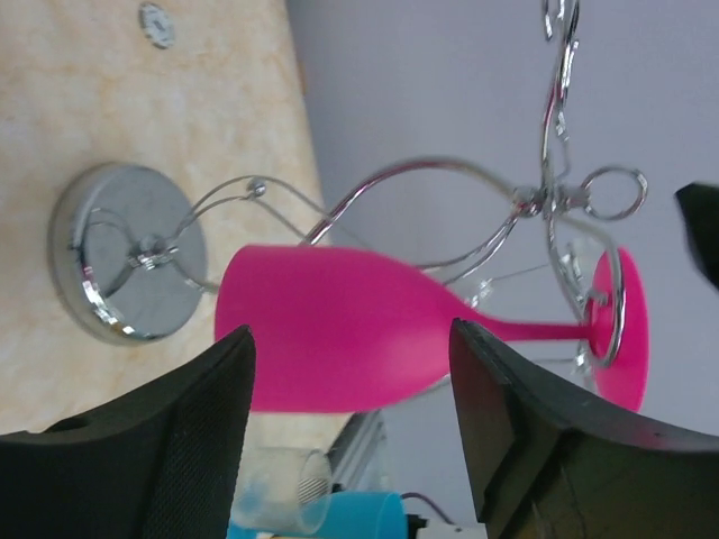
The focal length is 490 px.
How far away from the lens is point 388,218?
0.814m

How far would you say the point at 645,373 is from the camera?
0.179 metres

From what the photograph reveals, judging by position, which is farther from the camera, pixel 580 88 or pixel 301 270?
pixel 580 88

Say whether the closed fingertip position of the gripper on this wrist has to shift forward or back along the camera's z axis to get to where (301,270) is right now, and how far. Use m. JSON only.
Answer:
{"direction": "forward", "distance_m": 0.063}

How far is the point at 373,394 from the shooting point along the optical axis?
0.212 metres

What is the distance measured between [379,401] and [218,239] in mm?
343

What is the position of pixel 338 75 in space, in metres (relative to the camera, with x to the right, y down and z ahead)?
(-0.033, -0.311, 0.778)

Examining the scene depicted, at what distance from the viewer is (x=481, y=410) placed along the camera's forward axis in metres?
0.109

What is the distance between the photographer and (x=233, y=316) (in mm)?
202

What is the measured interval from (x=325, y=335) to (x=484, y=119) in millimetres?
615

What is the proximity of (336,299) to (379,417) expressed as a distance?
752 mm

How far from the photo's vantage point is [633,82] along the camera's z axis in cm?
65.4

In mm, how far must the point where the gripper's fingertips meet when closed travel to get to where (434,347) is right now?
71

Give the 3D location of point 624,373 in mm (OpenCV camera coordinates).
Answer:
(103, 40, 187)

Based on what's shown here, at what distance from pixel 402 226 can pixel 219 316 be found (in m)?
0.626

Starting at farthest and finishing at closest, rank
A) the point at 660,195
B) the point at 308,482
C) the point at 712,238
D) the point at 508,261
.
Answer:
the point at 508,261, the point at 660,195, the point at 308,482, the point at 712,238

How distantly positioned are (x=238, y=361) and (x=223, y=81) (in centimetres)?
49.8

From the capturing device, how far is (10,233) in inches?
12.06

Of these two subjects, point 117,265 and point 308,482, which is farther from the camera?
point 308,482

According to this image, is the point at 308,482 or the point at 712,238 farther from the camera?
the point at 308,482

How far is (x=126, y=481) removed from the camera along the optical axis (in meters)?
0.062

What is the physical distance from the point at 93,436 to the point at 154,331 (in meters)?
0.364

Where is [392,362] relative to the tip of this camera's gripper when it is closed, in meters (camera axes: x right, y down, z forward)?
(0.014, 0.020, 0.057)

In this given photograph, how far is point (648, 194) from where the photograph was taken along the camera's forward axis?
0.679 metres

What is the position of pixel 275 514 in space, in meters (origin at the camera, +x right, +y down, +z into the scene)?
(-0.069, 0.202, 0.397)

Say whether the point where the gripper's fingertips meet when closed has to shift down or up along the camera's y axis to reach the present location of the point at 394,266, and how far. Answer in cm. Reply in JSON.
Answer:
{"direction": "up", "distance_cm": 2.1}

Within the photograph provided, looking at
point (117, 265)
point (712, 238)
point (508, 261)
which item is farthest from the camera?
point (508, 261)
